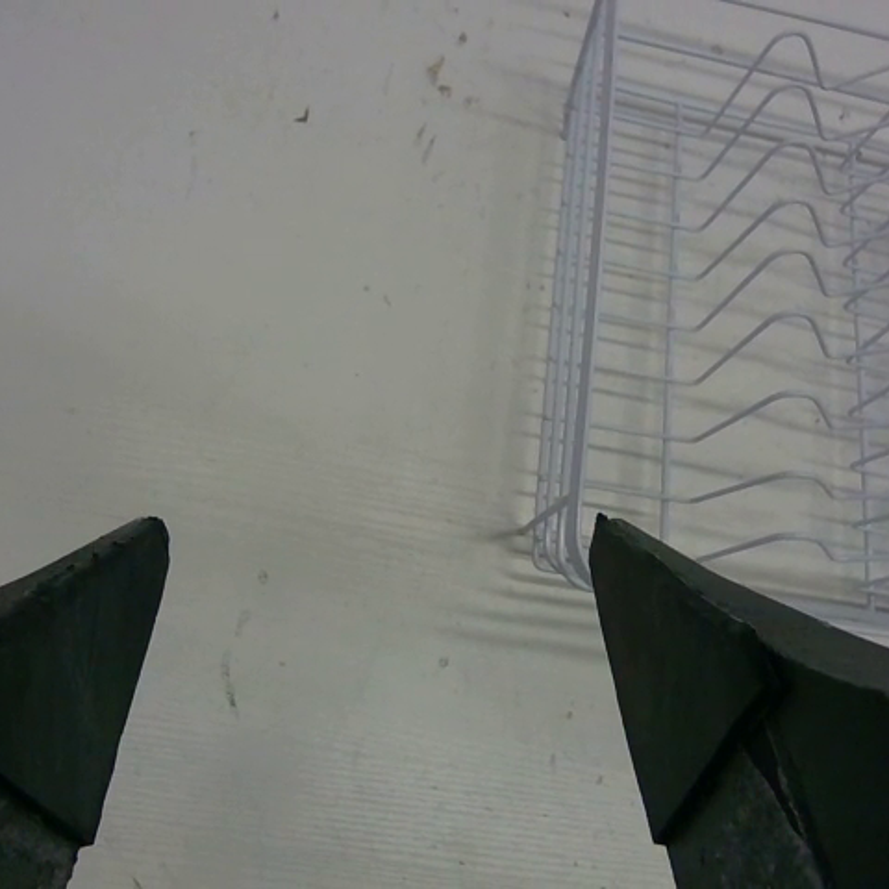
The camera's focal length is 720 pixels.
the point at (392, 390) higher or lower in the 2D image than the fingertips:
higher
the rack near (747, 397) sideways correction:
right: 19.3 centimeters
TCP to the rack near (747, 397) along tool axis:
20.1 centimeters
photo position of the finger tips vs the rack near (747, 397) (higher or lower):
lower
